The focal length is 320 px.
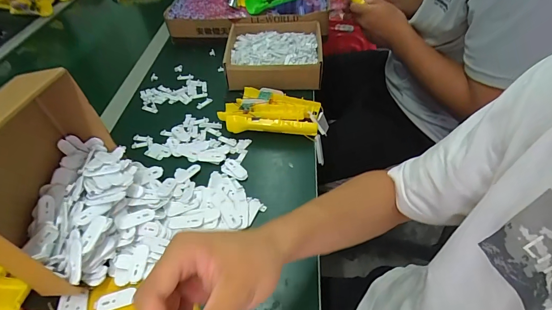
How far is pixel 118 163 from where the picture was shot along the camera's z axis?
45.1 cm

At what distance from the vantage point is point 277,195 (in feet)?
1.644

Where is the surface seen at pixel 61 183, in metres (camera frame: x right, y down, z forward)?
(-0.277, 0.037, 0.412)

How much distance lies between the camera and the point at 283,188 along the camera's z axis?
0.512 m

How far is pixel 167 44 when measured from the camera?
2.526ft

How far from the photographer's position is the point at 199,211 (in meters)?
0.464

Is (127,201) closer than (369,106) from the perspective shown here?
Yes

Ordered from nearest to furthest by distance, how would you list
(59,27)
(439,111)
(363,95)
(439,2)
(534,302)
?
1. (534,302)
2. (439,2)
3. (439,111)
4. (363,95)
5. (59,27)

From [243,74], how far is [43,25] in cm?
68.6

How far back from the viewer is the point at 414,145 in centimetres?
85.2

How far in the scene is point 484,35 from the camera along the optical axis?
46.3cm

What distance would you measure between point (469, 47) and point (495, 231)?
1.136ft

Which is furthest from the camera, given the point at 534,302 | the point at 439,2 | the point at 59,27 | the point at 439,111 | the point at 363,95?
the point at 59,27

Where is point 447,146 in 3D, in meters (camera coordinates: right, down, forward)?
(0.186, -0.009, 0.345)

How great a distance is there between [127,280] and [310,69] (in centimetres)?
47.8

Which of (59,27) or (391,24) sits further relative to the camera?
(59,27)

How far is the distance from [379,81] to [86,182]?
70.0cm

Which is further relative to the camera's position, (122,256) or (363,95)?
(363,95)

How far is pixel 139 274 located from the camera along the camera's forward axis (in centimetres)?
39.7

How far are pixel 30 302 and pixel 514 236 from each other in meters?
0.514

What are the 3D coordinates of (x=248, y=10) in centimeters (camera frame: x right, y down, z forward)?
(-6.4, -33.7, 74.0)

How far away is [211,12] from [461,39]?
52.6 cm

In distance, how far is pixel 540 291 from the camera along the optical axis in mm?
254
